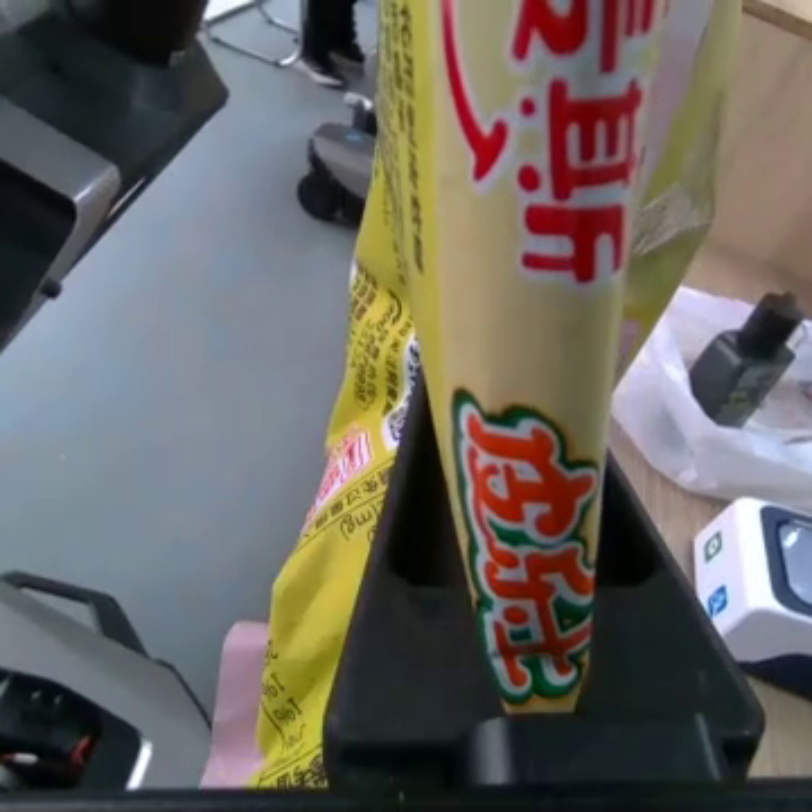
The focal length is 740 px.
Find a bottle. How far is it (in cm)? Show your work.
Pixel: (736, 371)
Opposite edges: (705, 411), (792, 299)
Size in the image = sqrt((792 - 705)^2 + (411 - 299)^2) = 142 px
Real size: about 9.9 cm
Depth = focal length * real size / size in the image = 740 * 9.9 / 142 = 51.6 cm
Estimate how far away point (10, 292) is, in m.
0.357
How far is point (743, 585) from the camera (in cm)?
41.7
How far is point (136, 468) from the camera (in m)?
1.314
